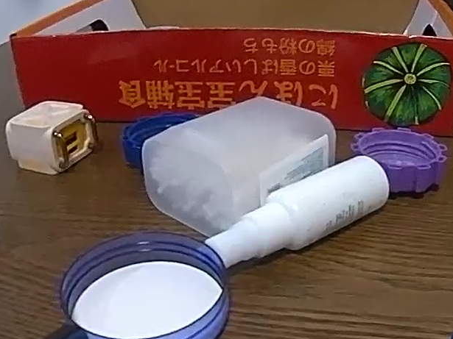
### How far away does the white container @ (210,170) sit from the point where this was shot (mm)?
252 millimeters.

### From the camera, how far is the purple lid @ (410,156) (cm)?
29.1 centimeters.

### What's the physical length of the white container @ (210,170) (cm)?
10.1 centimeters.

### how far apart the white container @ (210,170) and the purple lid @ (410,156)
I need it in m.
0.111 meters.

